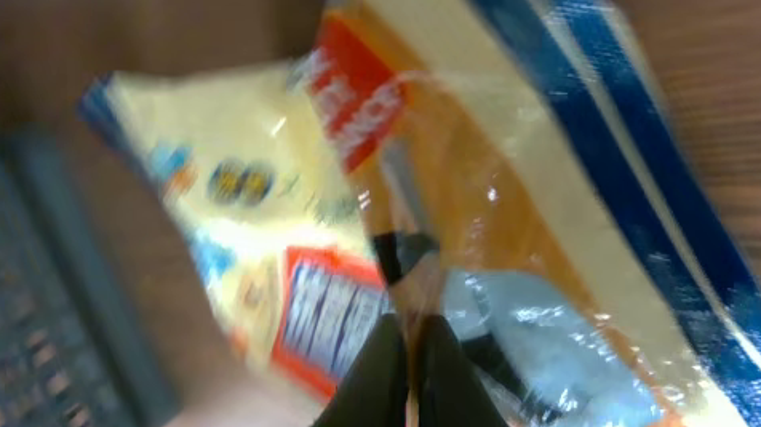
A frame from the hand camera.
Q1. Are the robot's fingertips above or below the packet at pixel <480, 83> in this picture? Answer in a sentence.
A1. The robot's fingertips appear below the packet at pixel <480, 83> in the picture.

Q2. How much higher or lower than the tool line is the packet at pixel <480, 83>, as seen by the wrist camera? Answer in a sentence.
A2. For the arm to point straight at the packet at pixel <480, 83>, its up/down shift in the gripper's own frame is 2.9 cm up.

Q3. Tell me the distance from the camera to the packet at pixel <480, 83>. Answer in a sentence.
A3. The packet at pixel <480, 83> has a depth from the camera of 14.3 cm.

